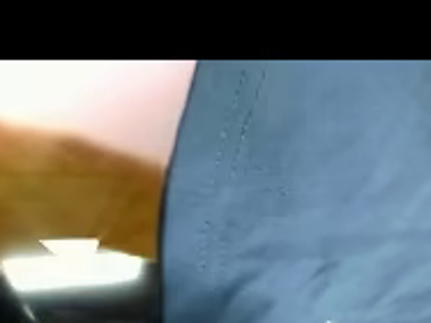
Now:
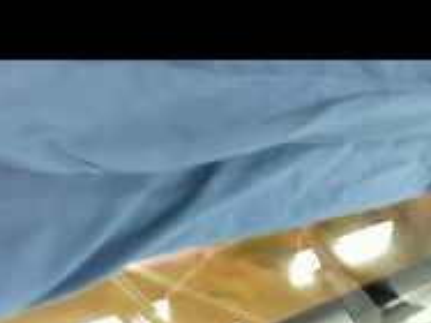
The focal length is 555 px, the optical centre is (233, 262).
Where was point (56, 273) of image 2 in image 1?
out of view
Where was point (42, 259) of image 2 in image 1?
out of view
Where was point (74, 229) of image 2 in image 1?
out of view
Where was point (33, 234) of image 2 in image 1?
out of view
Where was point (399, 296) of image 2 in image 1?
out of view
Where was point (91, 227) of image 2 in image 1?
out of view
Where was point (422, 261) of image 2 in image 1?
out of view
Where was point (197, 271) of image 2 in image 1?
out of view
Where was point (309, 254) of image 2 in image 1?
out of view
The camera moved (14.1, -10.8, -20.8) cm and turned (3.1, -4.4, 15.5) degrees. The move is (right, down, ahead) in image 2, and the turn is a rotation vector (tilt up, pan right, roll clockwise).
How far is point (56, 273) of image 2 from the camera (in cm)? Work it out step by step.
Same point in image 1: out of view, so can't triangulate
Estimated depth: about 33.3 cm
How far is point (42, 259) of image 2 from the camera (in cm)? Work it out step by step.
Same point in image 1: out of view, so can't triangulate
Estimated depth: about 32.3 cm
